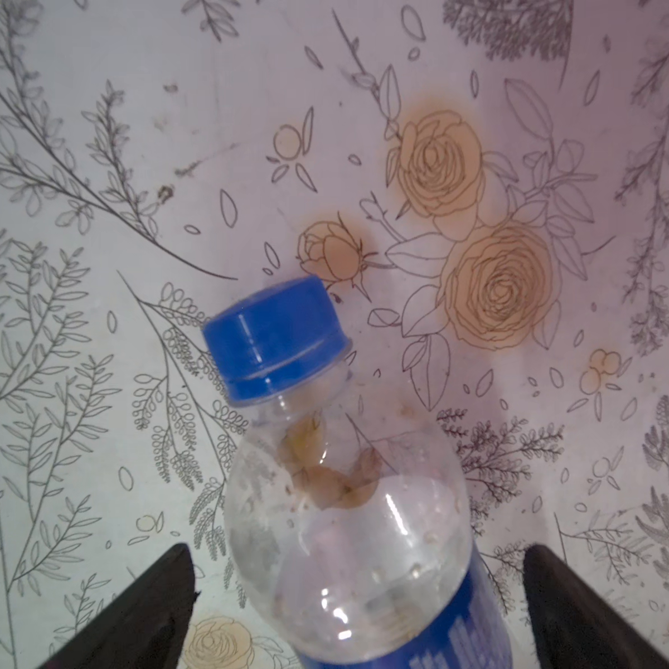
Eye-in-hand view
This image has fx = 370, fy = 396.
Is it untrue that the blue POCARI SWEAT label near column 463, row 639 is not left of the Pocari Sweat bottle near column 359, row 565? no
To crop away whatever lies beyond the Pocari Sweat bottle near column 359, row 565, on the side opposite the blue POCARI SWEAT label near column 463, row 639, which edge of the image would you trim, right or left? left
